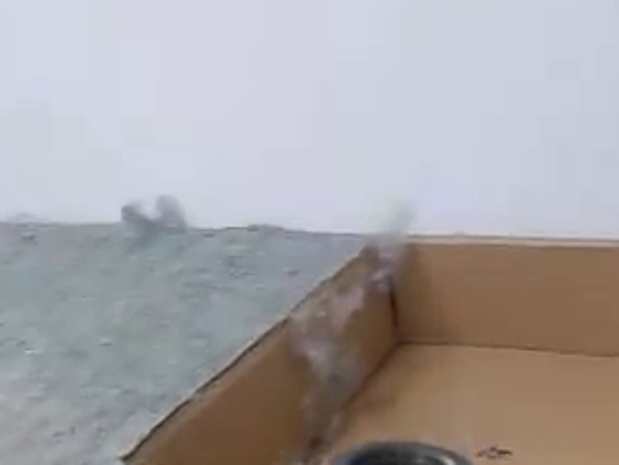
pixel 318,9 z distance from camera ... 59 cm
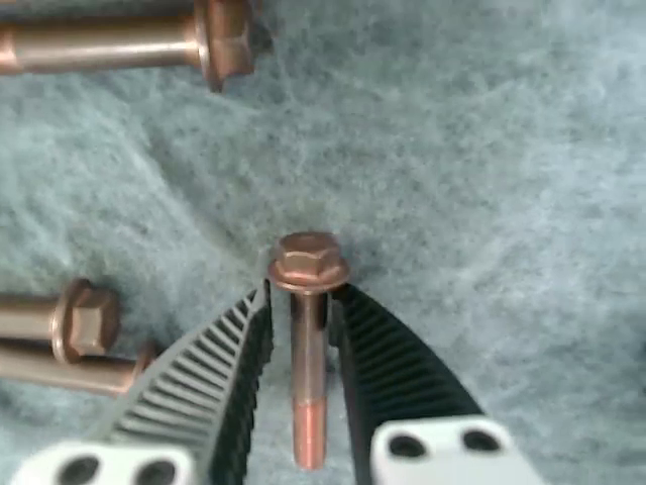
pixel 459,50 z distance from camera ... 10 cm
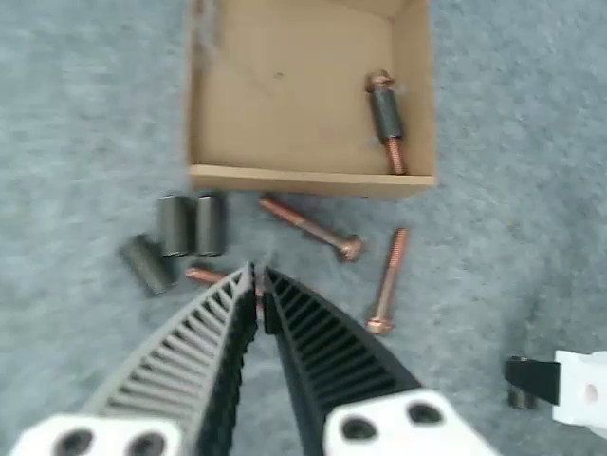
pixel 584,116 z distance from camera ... 38 cm
